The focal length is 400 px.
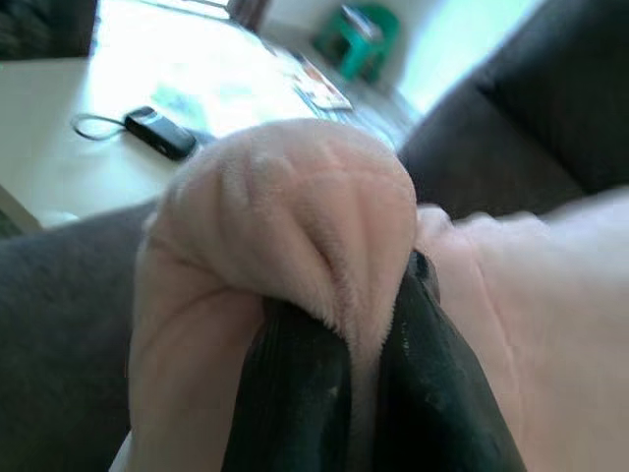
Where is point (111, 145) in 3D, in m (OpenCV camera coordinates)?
(-0.338, -0.142, 0.647)

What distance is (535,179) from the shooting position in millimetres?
499

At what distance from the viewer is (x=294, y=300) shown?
64mm

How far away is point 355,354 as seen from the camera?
0.200ft

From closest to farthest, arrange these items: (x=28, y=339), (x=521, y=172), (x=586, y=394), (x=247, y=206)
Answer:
(x=247, y=206), (x=586, y=394), (x=28, y=339), (x=521, y=172)

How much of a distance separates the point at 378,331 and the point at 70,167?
0.633m

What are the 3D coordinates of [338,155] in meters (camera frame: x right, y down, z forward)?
(0.004, -0.014, 0.071)

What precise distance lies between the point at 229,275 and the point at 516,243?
0.285ft

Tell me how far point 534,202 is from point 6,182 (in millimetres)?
667

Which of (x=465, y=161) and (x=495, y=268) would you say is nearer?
(x=495, y=268)

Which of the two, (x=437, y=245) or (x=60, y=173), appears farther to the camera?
(x=60, y=173)

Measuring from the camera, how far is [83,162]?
1.920ft

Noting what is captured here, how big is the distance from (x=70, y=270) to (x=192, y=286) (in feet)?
0.592

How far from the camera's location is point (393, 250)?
6.7cm

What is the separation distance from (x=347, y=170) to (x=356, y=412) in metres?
0.040

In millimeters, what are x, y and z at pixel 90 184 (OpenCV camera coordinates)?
(-325, -68, 565)

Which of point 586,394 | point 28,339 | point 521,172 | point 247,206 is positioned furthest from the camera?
point 521,172

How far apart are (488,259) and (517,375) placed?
3.3 centimetres

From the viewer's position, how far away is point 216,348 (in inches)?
3.88

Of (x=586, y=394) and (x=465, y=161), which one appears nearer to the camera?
(x=586, y=394)

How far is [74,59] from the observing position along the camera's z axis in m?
0.801

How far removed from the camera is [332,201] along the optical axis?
0.214ft

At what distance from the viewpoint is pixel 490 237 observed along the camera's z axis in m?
0.121
